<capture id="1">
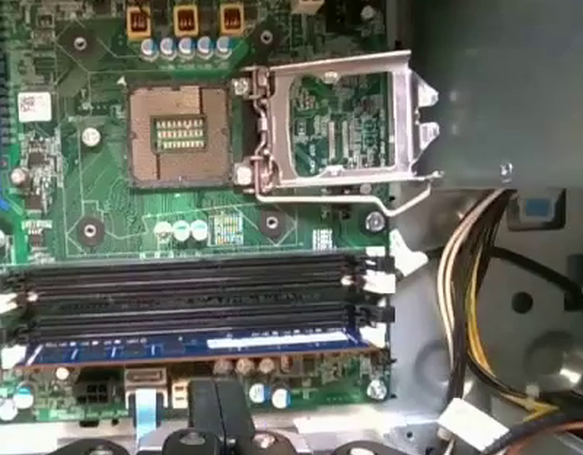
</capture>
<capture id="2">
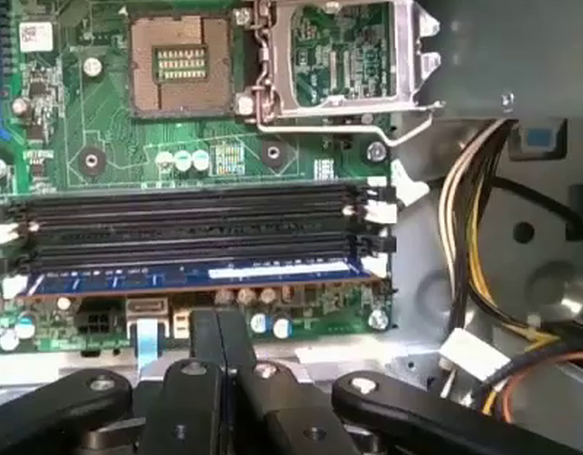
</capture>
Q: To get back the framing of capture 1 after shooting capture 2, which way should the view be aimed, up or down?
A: up
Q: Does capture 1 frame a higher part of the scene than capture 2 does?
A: yes
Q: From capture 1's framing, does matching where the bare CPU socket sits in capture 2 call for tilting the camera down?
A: yes
